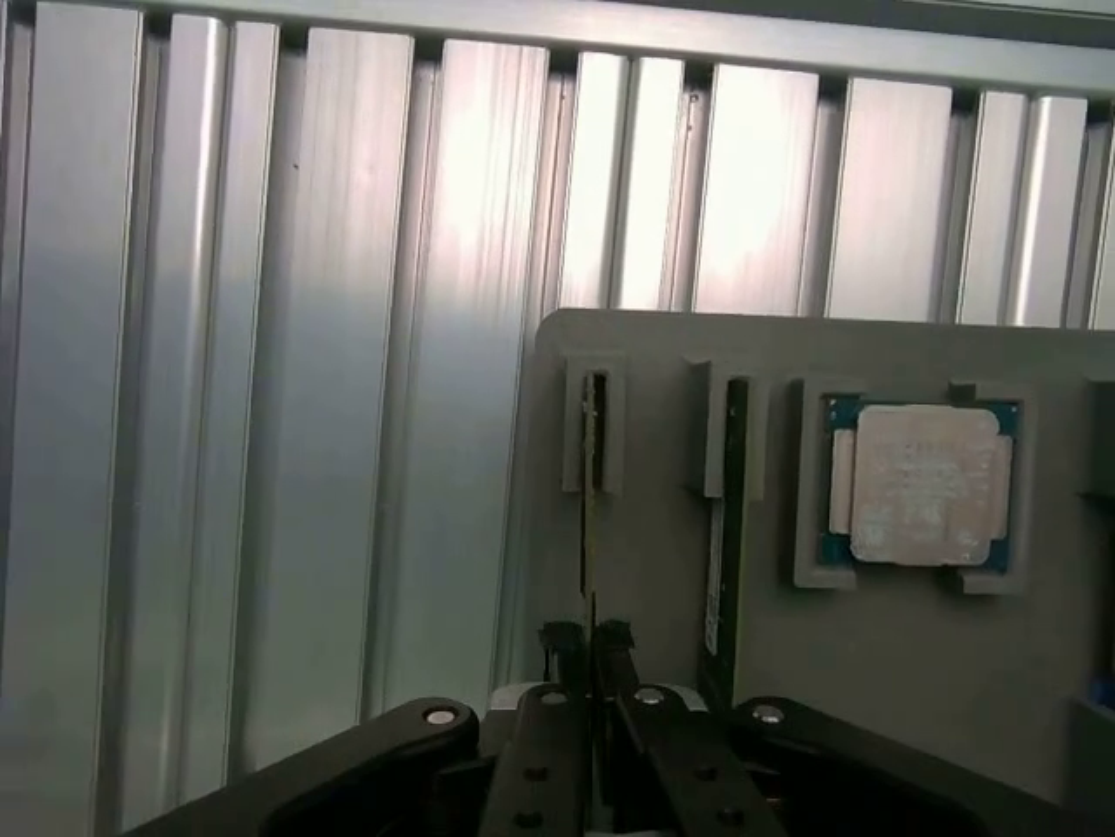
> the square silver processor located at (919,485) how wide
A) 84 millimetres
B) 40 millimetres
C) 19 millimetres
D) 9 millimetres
B
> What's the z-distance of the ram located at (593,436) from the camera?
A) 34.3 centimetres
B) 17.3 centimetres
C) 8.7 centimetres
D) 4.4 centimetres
B
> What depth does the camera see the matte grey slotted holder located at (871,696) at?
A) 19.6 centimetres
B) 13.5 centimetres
A
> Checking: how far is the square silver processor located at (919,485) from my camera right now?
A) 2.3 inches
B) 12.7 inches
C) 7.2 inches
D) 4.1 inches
C
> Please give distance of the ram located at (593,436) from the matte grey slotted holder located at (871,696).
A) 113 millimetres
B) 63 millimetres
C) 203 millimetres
A
